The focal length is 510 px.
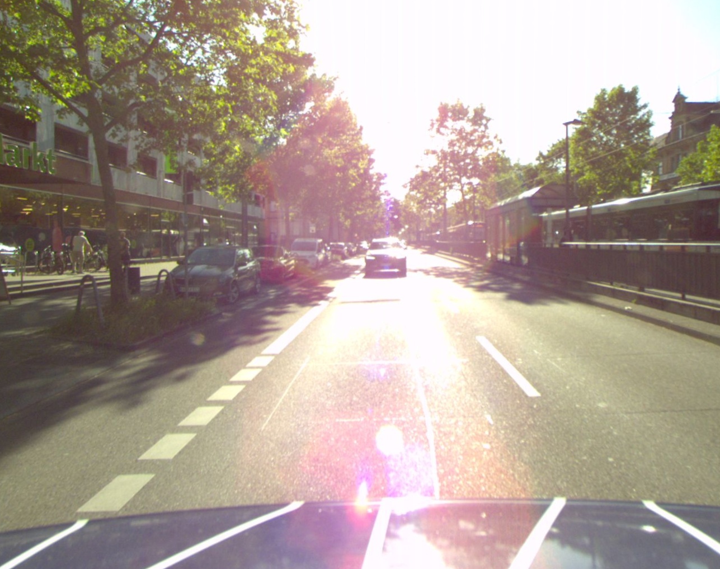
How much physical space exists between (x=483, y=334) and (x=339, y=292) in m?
8.33

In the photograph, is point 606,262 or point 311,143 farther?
point 311,143

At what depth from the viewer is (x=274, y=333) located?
32.0 feet

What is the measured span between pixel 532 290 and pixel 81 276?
17.1 meters

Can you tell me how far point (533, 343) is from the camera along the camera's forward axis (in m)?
7.92

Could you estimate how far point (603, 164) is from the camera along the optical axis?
3551 centimetres

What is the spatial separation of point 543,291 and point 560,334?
6143 millimetres

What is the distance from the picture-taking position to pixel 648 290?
9.49 meters

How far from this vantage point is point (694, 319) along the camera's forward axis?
7792 mm

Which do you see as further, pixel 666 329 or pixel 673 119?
pixel 673 119

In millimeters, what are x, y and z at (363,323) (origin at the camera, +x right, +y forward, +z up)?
(140, 10325, -757)

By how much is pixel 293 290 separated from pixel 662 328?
39.6 feet

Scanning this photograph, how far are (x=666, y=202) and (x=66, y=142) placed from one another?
29.9 meters

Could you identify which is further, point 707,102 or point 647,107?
point 707,102

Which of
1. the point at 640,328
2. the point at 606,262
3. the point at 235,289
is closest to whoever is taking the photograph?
the point at 640,328

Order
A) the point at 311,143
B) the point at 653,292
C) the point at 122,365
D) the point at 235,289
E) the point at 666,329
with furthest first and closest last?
the point at 311,143, the point at 235,289, the point at 653,292, the point at 666,329, the point at 122,365

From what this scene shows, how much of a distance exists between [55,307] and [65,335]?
472 cm

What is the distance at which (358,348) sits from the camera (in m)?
8.12

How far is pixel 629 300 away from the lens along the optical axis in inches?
394

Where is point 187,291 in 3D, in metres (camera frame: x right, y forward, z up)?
(-4.08, 12.54, -0.11)

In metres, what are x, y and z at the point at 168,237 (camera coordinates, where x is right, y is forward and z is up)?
(-11.71, 32.16, 3.02)

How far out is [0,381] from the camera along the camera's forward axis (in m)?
6.56

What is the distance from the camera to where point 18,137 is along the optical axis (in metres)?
24.3
